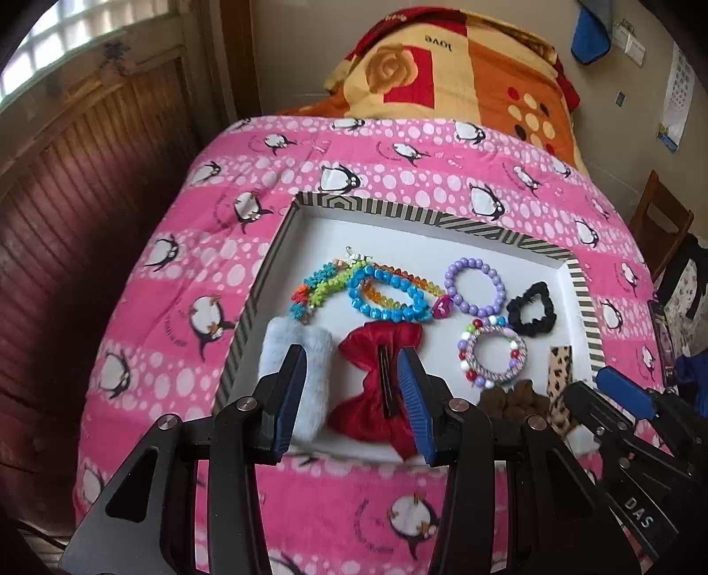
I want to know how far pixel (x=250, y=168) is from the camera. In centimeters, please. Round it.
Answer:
It's 32 cm away.
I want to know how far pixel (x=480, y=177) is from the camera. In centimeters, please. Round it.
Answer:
It's 32 cm away.
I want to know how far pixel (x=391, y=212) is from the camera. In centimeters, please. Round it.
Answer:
It's 27 cm away.
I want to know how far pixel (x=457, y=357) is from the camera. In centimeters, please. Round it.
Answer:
It's 21 cm away.
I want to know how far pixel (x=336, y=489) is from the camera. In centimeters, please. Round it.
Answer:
It's 16 cm away.
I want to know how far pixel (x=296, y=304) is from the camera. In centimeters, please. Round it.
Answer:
It's 22 cm away.
